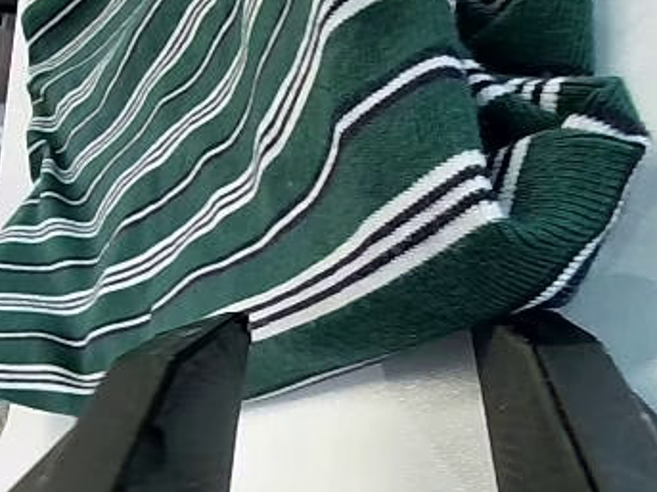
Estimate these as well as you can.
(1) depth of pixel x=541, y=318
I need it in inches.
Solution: 3.3 inches, roughly.
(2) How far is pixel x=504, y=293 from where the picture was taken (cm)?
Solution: 8.5 centimeters.
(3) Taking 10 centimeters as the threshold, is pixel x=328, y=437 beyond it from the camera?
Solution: Yes
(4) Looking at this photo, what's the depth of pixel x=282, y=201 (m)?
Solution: The camera is 0.128 meters from pixel x=282, y=201.
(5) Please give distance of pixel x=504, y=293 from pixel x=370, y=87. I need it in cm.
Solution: Straight line: 4.0 centimeters.
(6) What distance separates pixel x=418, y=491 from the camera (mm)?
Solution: Depth: 108 millimeters.
